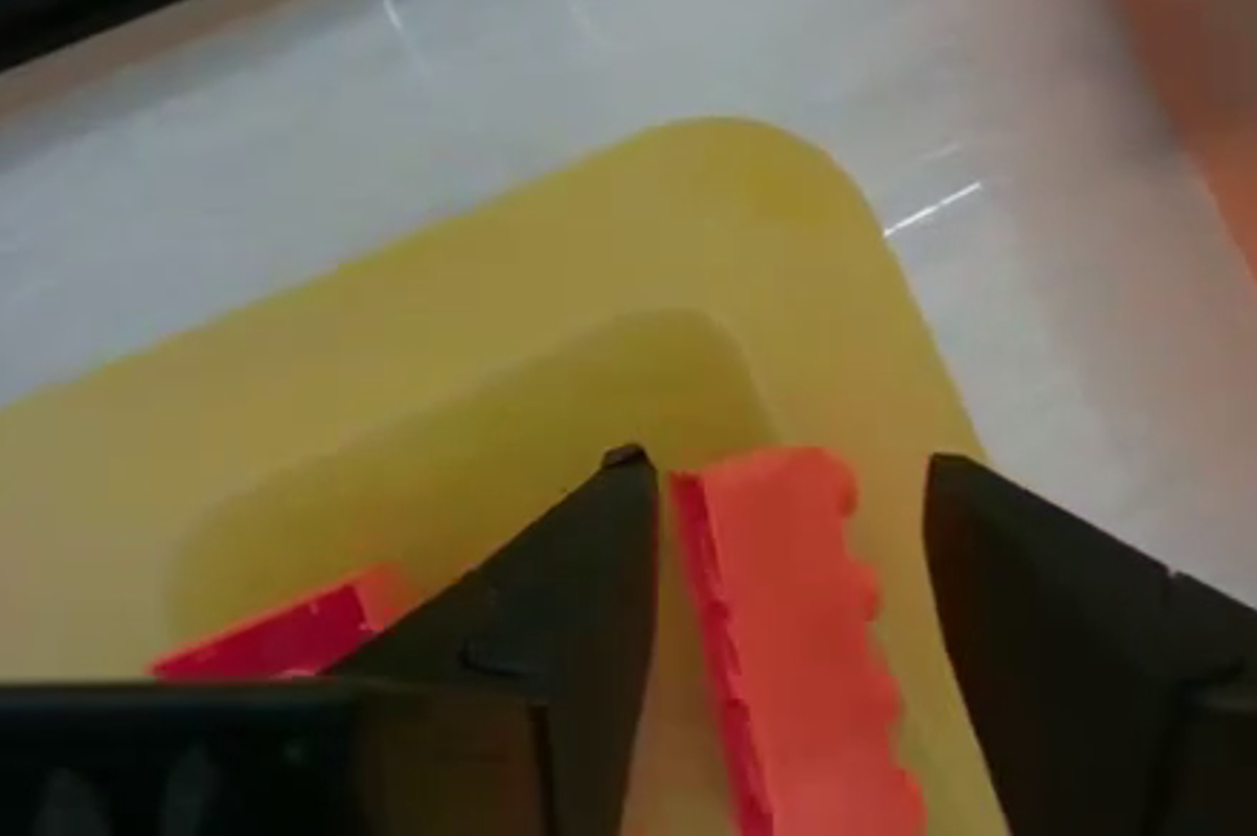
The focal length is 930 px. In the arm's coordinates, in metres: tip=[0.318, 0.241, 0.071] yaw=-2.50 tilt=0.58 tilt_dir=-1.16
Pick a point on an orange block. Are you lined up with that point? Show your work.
Orange block: at (774, 637)
Spot straight below the gripper: (774, 495)
Error right in the picture ≈ -0.001 m
Error up in the picture ≈ -0.018 m
Picture right, in the arm's axes = (cos(yaw), sin(yaw)) = (cos(-2.50), sin(-2.50)) = (-0.801, -0.598)
Picture up, in the arm's axes = (-sin(yaw), cos(yaw)) = (0.598, -0.801)
Move = error right × picture right + error up × picture up = -0.001 × (-0.801, -0.598) + (-0.018) × (0.598, -0.801) = (-0.010, 0.015) m
New position = tip + move = (0.318, 0.241) + (-0.010, 0.015) = (0.308, 0.256) m
Distance to move = √((-0.010)² + 0.015²) = 0.018 m
Lined up (within 0.02 m)? 0.018 < 0.02, so yes
